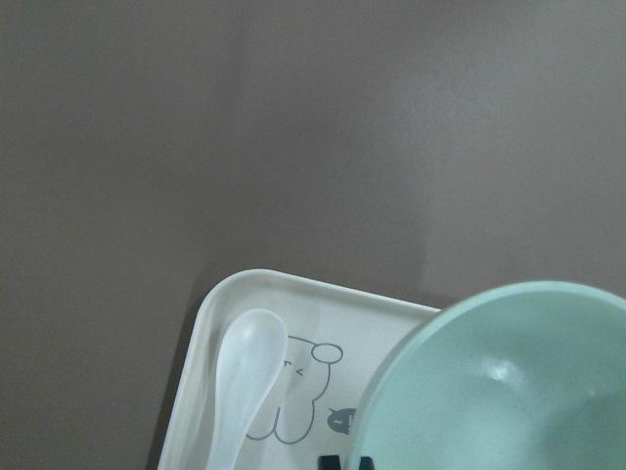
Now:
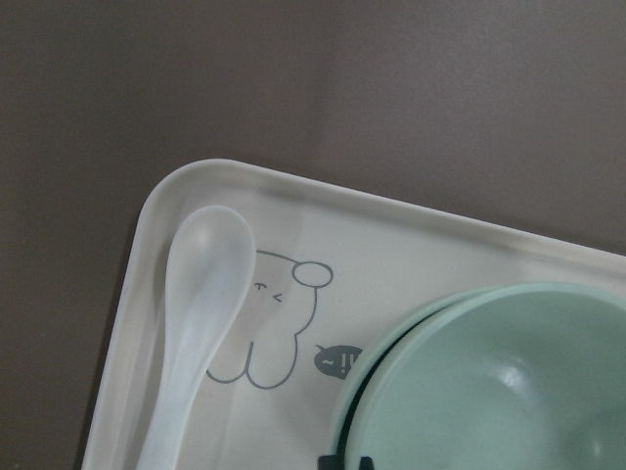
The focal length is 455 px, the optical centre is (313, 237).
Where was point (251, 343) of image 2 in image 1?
[279, 408]
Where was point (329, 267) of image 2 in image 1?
[339, 347]
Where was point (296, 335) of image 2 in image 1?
[314, 401]
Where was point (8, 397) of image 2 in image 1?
[89, 452]
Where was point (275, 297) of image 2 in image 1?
[298, 371]
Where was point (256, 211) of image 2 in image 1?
[285, 305]
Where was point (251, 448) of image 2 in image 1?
out of view
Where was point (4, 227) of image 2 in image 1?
[90, 319]
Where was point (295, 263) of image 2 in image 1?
[314, 345]
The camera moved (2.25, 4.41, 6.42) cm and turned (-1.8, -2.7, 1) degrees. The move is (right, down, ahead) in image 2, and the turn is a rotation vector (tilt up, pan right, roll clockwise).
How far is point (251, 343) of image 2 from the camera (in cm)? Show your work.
Match in image 1: (279, 408)
Lens distortion: small
With the camera's turn undone = (279, 408) rotated by (1.8, 2.7, -1) degrees = (304, 392)
Disparity in x = 304 - 251 = 53 px
Pixels from centre = 304 - 313 = -9 px
Depth = (focal length * move right - pixels from centre * move ahead) / disparity = (455 * 2.25 - (-9) * 6.42) / 53 = (1023.75 - (-57.78)) / 53 = 1081.53 / 53 = 20.4 cm
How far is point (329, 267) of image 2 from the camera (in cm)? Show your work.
Match in image 1: (339, 347)
Lens distortion: small
With the camera's turn undone = (339, 347) rotated by (1.8, 2.7, -1) degrees = (362, 332)
Disparity in y = 332 - 267 = 65 px
Pixels from centre = 332 - 237 = 95 px
Depth = (focal length * move down - pixels from centre * move ahead) / disparity = (455 * 4.41 - 95 * 6.42) / 65 = (2006.55 - 609.9) / 65 = 1396.65 / 65 = 21.5 cm
